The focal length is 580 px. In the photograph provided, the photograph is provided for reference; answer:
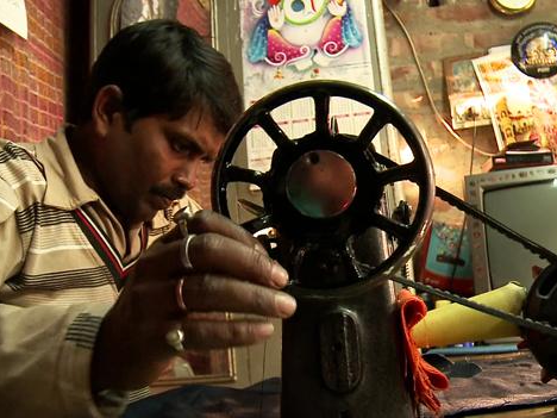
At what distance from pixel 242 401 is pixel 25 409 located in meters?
0.61

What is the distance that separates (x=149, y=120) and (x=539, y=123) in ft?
6.96

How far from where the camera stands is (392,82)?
2886 millimetres

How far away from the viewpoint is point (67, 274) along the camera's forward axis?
1070 millimetres

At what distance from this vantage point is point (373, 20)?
2177 mm

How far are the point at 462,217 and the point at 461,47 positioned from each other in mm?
873

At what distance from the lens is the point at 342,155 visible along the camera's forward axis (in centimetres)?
76

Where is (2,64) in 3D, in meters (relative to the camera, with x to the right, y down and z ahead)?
(-0.87, -0.46, 1.88)

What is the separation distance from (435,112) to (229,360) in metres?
1.60

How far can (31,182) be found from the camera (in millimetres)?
1026

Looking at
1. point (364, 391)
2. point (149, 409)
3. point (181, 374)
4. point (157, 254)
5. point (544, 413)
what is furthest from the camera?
point (181, 374)

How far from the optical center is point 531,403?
1006mm

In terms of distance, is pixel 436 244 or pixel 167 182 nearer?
pixel 167 182

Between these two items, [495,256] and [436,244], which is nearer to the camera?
[495,256]

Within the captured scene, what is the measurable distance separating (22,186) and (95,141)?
0.26m

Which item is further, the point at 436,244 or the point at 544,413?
the point at 436,244

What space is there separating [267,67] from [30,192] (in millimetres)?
1336

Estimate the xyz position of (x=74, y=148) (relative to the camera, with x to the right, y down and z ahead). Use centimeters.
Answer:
(-44, -13, 126)

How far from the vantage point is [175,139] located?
1198 millimetres

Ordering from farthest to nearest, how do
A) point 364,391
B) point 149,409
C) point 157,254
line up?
point 149,409 > point 364,391 > point 157,254

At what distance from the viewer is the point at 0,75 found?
6.09 ft

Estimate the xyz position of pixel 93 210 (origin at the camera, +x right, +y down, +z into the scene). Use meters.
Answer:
(-0.36, 0.00, 1.15)

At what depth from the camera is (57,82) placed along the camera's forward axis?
7.66 feet
